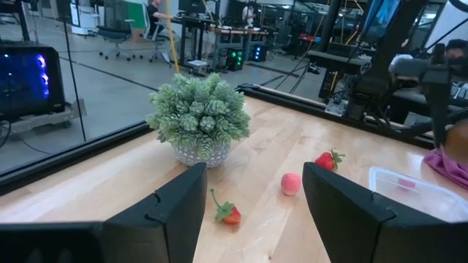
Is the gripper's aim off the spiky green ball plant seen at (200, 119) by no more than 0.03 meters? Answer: Nope.
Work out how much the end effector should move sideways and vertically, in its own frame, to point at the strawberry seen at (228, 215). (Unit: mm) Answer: The gripper should go 19 millimeters left and 132 millimeters down.
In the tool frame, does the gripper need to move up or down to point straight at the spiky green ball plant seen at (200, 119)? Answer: It's down.
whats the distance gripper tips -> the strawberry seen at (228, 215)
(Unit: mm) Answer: About 190 millimeters straight-line.
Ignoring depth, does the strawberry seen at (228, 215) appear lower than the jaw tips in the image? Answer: Yep.
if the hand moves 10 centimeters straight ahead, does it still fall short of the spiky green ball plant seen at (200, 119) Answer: Yep.
